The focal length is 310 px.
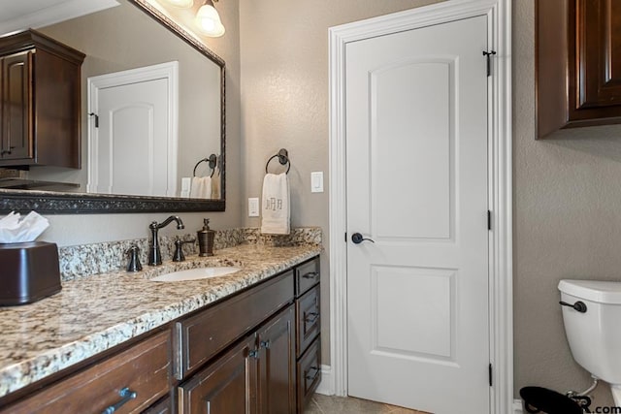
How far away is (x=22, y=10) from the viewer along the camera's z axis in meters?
0.94

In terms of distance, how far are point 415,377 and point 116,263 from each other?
1595 mm

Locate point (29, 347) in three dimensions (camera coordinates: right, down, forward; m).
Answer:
(-0.45, 0.23, 0.49)

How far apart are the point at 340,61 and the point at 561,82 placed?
108 cm

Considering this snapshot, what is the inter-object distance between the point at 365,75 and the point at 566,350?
1742mm

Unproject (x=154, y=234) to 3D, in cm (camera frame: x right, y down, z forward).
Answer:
(-66, 11, 129)

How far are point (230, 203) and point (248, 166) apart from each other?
0.93 ft

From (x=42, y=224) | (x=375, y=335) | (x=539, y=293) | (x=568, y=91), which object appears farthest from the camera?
(x=375, y=335)

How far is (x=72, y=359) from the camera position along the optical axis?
0.50 m

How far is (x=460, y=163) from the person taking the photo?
1.60m

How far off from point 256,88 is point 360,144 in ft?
2.67

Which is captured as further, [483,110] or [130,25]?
[483,110]

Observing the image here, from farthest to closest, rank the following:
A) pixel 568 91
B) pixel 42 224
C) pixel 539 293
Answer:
pixel 539 293 → pixel 568 91 → pixel 42 224

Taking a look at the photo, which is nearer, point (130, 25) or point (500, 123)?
point (130, 25)

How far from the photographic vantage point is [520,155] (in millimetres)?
1518

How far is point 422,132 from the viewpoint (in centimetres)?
166

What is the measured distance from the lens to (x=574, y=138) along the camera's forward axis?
1444 mm

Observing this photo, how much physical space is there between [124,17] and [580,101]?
1.84m

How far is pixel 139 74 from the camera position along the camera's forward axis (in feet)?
4.32

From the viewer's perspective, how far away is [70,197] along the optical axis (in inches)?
40.7

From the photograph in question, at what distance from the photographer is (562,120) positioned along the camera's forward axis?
126 centimetres

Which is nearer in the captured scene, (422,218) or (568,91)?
(568,91)

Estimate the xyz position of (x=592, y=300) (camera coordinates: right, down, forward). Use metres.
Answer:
(1.17, 0.39, 1.27)
